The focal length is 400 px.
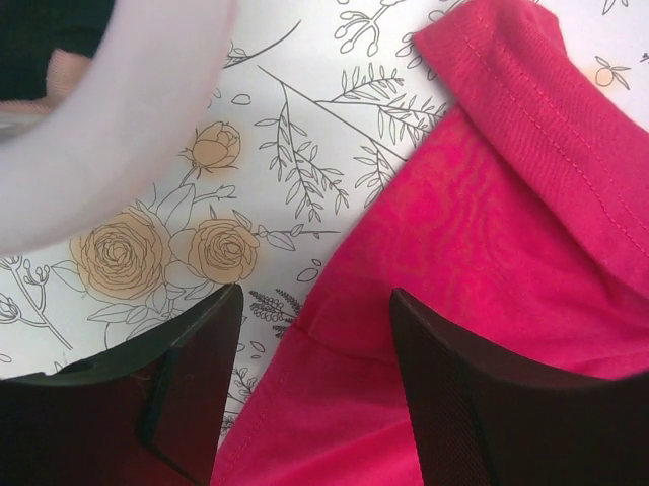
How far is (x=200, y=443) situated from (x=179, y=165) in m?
0.098

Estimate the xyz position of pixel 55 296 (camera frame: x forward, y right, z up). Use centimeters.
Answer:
(15.8, -10.5, -2.0)

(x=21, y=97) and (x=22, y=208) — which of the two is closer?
(x=22, y=208)

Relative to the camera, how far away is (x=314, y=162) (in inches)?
5.89

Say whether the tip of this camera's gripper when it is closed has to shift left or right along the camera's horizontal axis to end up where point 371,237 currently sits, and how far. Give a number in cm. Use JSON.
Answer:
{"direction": "right", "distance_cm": 2.2}

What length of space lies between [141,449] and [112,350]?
26 millimetres

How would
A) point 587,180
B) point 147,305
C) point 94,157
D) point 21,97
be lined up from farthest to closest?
point 147,305 > point 587,180 > point 21,97 > point 94,157

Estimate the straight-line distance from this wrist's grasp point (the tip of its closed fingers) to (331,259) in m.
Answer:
0.016

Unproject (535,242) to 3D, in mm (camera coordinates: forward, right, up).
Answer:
(147, 82, 2)

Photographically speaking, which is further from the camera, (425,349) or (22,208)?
(425,349)

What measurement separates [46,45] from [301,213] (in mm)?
91

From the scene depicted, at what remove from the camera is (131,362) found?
0.076m

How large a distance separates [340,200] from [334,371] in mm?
68

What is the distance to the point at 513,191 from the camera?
0.474 feet

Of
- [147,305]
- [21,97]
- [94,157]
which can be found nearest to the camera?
[94,157]

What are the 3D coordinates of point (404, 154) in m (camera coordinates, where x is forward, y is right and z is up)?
(0.149, 0.033, 0.035)

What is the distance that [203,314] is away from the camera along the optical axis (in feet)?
0.360

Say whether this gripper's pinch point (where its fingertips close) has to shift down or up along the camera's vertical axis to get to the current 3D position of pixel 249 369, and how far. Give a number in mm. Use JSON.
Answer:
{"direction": "down", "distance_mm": 32}

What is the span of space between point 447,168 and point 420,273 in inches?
1.59

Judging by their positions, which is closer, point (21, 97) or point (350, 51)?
point (21, 97)

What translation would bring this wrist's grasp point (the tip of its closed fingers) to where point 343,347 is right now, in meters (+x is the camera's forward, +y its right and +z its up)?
(0.008, 0.012, -0.022)

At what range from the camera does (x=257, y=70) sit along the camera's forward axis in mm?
144

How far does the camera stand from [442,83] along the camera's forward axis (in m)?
0.145

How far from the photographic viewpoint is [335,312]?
0.154m

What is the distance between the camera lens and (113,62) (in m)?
0.045

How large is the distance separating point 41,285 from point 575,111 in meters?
0.206

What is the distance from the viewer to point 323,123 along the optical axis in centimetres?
14.7
